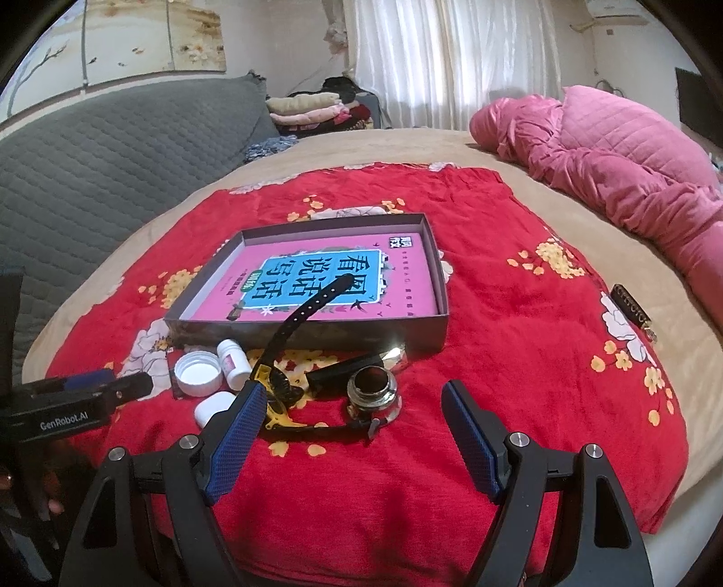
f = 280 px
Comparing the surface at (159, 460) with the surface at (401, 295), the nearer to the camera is the surface at (159, 460).
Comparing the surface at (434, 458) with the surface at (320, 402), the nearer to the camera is the surface at (434, 458).
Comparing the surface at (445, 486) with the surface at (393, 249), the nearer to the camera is the surface at (445, 486).
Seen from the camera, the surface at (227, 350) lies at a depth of 24.3 cm.
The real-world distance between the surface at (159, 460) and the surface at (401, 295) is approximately 26.0 cm.
